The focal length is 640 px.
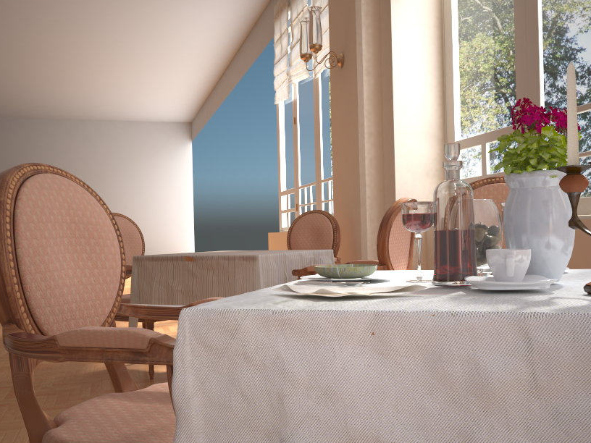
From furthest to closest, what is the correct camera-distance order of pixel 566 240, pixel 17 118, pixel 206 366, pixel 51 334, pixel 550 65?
pixel 17 118 > pixel 550 65 > pixel 51 334 > pixel 566 240 > pixel 206 366

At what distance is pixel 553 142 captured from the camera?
96cm

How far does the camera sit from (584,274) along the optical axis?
3.92 ft

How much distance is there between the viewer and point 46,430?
117cm

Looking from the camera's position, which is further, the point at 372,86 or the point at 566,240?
the point at 372,86

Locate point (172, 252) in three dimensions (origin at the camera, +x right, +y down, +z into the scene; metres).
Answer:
(-3.44, 0.86, 17.95)

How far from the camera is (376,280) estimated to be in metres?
1.19

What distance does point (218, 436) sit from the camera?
2.57 ft

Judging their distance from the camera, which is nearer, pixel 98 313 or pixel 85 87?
pixel 98 313

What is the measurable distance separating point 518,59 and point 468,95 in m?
0.52

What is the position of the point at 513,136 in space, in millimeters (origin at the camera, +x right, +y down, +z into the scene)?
(350, -137, 1028)

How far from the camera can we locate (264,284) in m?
2.99

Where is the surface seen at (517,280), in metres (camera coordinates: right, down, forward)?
(0.31, 0.08, 0.90)

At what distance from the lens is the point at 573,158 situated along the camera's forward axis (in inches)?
34.9

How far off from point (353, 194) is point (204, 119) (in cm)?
1181

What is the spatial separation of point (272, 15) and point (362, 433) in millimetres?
8630

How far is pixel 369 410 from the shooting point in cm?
72

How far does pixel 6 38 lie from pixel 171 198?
8030 millimetres

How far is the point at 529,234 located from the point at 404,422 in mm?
411

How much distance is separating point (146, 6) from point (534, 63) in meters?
7.09

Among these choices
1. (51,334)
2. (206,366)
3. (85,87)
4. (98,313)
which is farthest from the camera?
(85,87)

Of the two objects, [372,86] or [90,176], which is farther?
[90,176]

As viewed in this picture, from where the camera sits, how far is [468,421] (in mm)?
691
